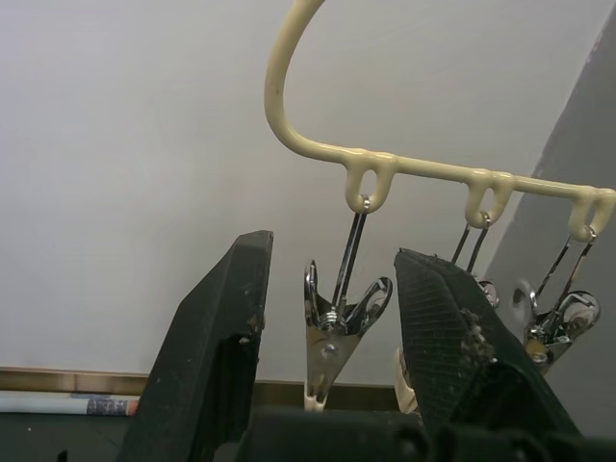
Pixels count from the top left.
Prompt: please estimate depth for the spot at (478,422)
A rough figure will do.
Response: About 7cm.

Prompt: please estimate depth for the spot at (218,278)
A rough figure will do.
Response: About 8cm.

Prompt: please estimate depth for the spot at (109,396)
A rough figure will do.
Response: About 93cm.

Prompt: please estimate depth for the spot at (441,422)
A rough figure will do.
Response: About 7cm.

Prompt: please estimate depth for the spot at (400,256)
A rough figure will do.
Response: About 11cm.

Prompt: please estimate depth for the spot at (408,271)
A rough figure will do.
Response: About 10cm.

